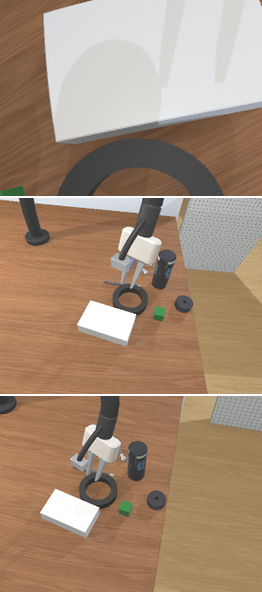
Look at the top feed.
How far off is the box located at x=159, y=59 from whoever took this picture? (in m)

It's roughly 0.153 m from the lens.

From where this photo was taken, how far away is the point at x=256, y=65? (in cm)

About 14.7 cm.

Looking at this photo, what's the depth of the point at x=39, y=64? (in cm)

It's roughly 20.2 cm from the lens.

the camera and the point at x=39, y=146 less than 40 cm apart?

Yes.

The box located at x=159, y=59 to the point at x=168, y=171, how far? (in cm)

About 6.5 cm, straight-line.

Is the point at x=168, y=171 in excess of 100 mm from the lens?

Yes.

